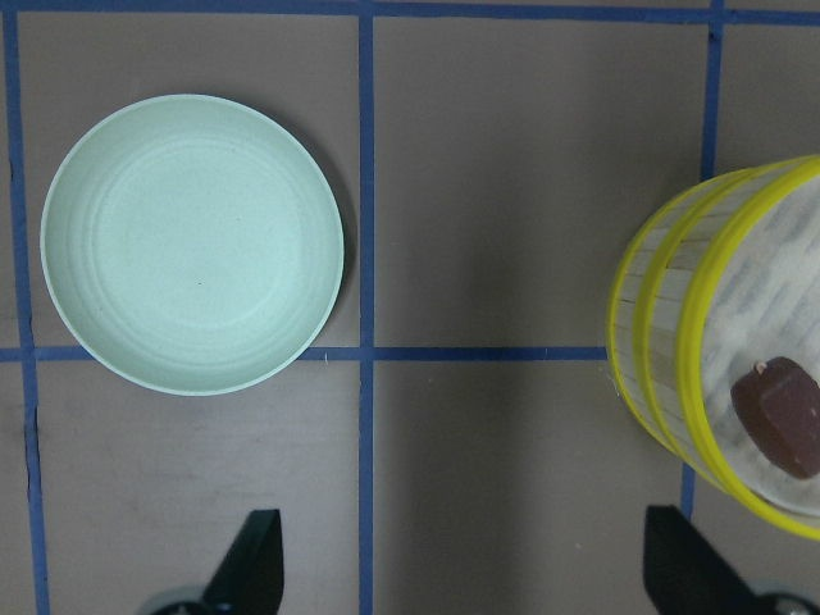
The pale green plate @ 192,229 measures 20.0 cm across.
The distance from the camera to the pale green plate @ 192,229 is 41.7 cm.
